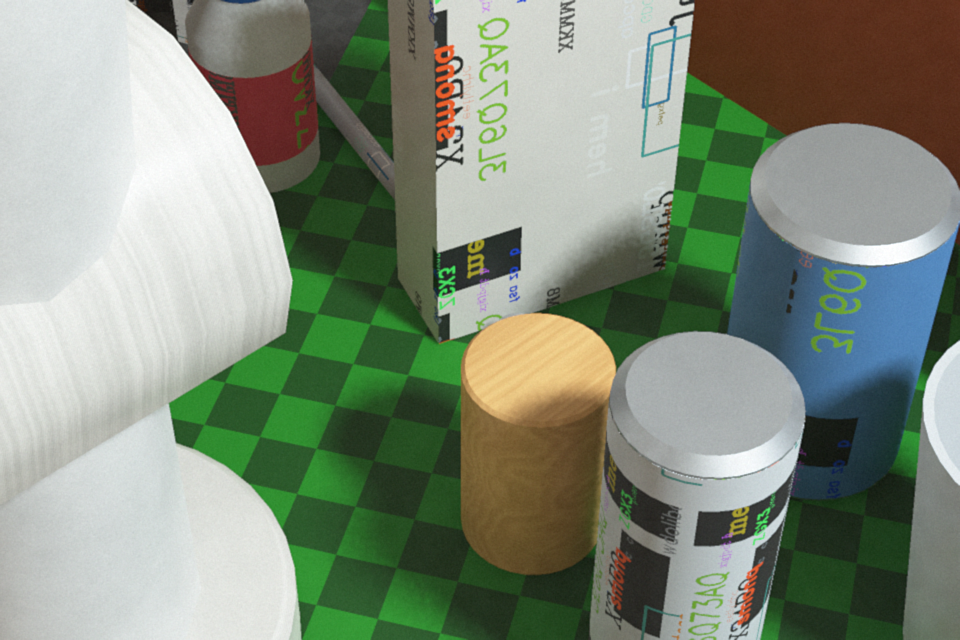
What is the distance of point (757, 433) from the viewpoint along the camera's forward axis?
0.479 meters

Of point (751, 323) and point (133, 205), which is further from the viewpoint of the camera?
point (751, 323)

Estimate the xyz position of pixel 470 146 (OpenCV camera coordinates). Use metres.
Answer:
(-0.003, -0.060, 0.622)

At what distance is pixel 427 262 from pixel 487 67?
0.093 metres

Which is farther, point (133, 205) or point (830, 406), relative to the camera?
point (830, 406)

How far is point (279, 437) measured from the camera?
2.142ft

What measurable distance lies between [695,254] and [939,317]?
0.320 feet

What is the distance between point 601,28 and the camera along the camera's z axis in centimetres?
61.2

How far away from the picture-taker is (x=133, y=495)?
490 mm

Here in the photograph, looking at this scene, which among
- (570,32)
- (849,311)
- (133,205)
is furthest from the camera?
(570,32)

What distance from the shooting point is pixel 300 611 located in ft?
1.969

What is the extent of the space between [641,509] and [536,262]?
19.9 centimetres

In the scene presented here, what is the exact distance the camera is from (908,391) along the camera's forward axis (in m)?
0.606

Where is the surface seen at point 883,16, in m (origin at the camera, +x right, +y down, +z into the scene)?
(0.155, -0.117, 0.696)

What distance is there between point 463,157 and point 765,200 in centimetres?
11.4

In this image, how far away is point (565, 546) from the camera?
1.976ft

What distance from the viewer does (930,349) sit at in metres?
0.685
